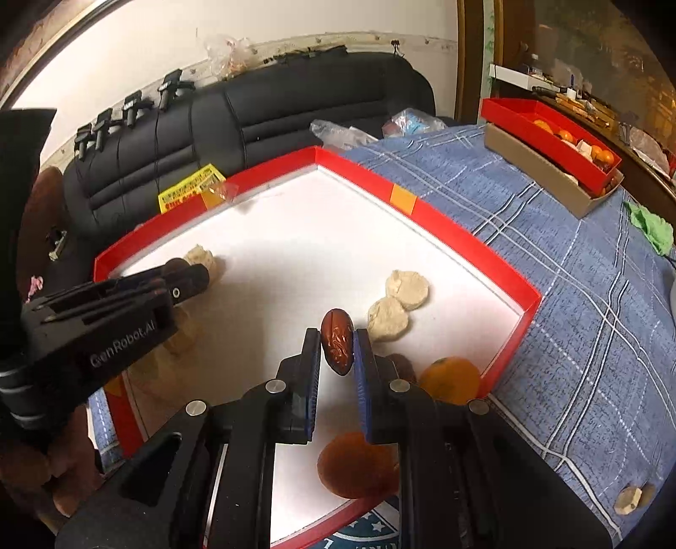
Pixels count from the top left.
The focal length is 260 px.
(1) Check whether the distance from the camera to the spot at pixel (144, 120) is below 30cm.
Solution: No
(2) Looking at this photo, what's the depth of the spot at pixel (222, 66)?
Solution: 73.4cm
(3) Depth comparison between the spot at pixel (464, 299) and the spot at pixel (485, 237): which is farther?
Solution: The spot at pixel (485, 237)
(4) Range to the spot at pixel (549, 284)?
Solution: 16.6cm
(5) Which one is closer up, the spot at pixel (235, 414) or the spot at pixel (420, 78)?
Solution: The spot at pixel (235, 414)
